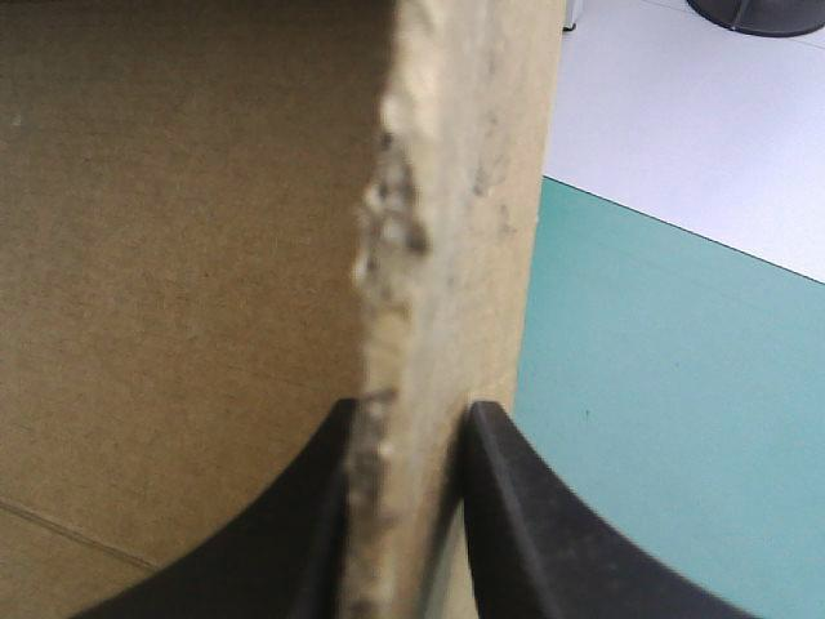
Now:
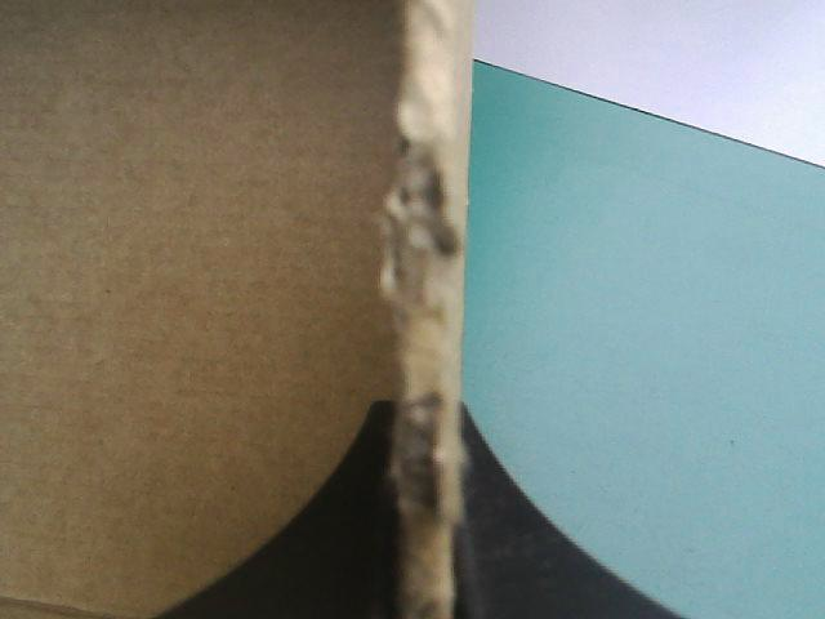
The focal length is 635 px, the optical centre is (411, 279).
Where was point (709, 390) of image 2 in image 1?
[571, 373]
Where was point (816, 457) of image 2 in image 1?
[641, 424]
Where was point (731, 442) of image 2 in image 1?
[581, 410]
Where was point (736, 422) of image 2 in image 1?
[587, 396]
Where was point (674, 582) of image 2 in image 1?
hidden
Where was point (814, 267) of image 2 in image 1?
[661, 297]
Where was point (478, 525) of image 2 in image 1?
on the gripper
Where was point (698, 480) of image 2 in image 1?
[552, 432]
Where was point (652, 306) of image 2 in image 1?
[540, 314]
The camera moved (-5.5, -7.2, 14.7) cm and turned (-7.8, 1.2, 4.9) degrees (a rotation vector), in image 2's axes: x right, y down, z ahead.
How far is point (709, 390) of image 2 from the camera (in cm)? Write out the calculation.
Match in image 1: (571, 373)
Lens distortion: small
With the camera's turn undone = (571, 373) rotated by (7.8, -1.2, -4.9) degrees = (559, 273)
Parallax in x = 559 - 709 = -150 px
Pixels from centre = 559 - 411 = 148 px
Depth = (focal length × move right - pixels from centre × move ahead) / parallax = (635 × (-5.5) - 148 × 14.7) / (-150) = (-3492.5 - 2175.6) / (-150) = -5668.1 / (-150) = 37.8 cm
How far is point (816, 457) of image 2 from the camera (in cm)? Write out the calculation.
Match in image 1: (641, 424)
Lens distortion: small
With the camera's turn undone = (641, 424) rotated by (7.8, -1.2, -4.9) degrees = (629, 316)
Parallax in x = 629 - 816 = -187 px
Pixels from centre = 629 - 411 = 218 px
Depth = (focal length × move right - pixels from centre × move ahead) / parallax = (635 × (-5.5) - 218 × 14.7) / (-187) = (-3492.5 - 3204.6) / (-187) = -6697.1 / (-187) = 35.8 cm
